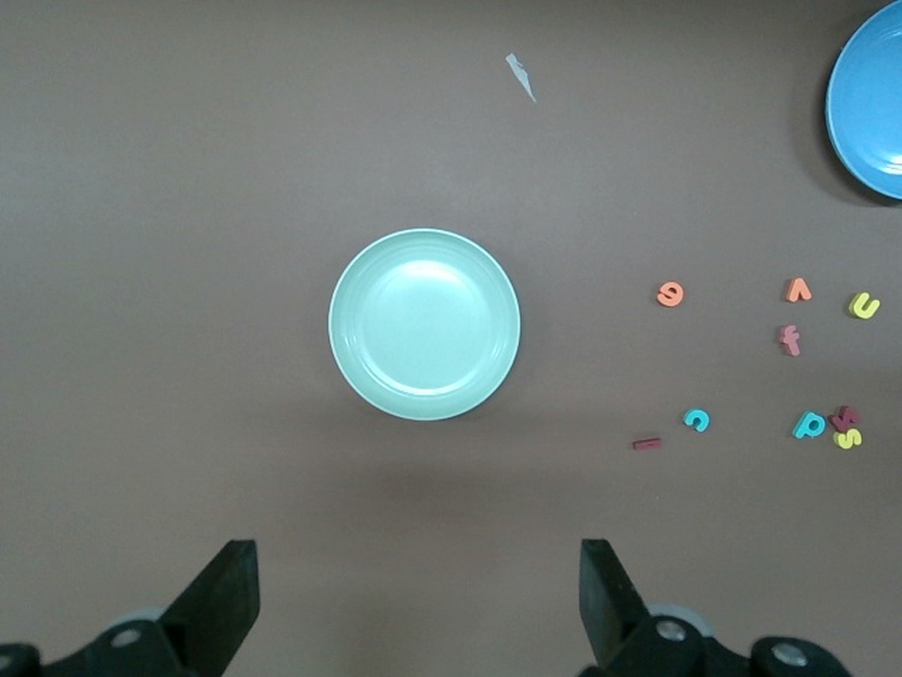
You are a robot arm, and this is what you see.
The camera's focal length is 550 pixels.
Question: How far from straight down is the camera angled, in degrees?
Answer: 6

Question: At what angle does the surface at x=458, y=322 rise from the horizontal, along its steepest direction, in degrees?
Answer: 1

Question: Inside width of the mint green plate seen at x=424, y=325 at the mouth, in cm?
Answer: 18

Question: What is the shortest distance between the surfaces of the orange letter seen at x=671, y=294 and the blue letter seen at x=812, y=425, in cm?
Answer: 19

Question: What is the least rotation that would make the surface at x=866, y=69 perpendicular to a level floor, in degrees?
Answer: 84

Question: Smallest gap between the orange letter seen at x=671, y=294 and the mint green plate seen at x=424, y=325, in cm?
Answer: 15

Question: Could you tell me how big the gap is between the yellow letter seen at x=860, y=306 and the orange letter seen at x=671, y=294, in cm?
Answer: 18

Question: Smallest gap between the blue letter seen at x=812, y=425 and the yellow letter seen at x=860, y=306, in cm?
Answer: 11

